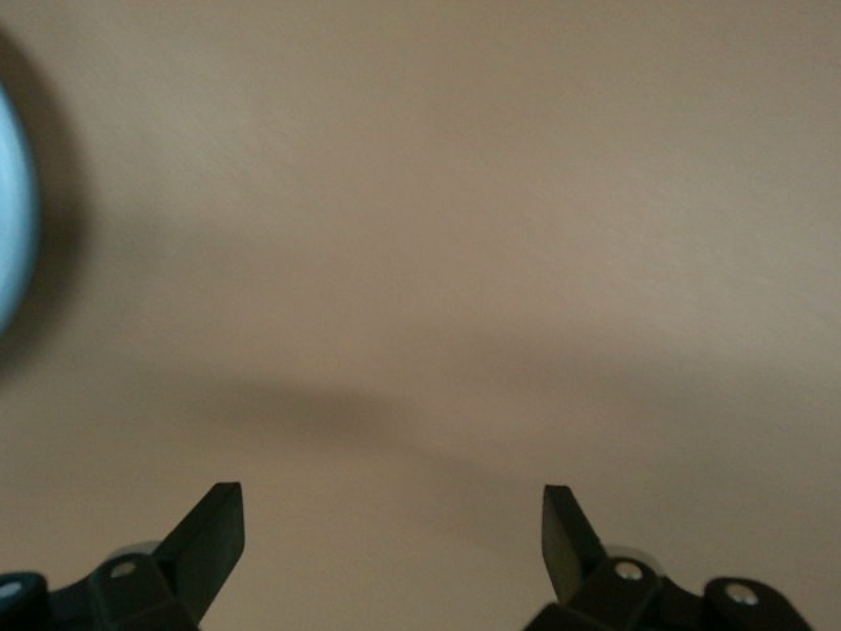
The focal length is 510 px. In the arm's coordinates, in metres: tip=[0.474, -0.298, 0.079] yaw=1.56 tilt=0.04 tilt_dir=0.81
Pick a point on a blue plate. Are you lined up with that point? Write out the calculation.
Blue plate: pixel (19, 193)
Where the gripper would land: (398, 426)
Gap right in the image: about -0.157 m
Gap up in the image: about 0.112 m
Image right, in the arm's axes = (cos(yaw), sin(yaw)) = (cos(1.56), sin(1.56)) = (0.011, 1.000)
Image up, in the arm's axes = (-sin(yaw), cos(yaw)) = (-1.000, 0.011)
Move = gap right * image right + gap up * image up = -0.157 * (0.011, 1.000) + 0.112 * (-1.000, 0.011) = (-0.114, -0.156) m
Target = tip + move = (0.474, -0.298) + (-0.114, -0.156) = (0.360, -0.454) m
Length of the move = sqrt((-0.114)^2 + (-0.156)^2) = 0.193 m
Lined up (within 0.02 m)? 0.193 >= 0.02, so no
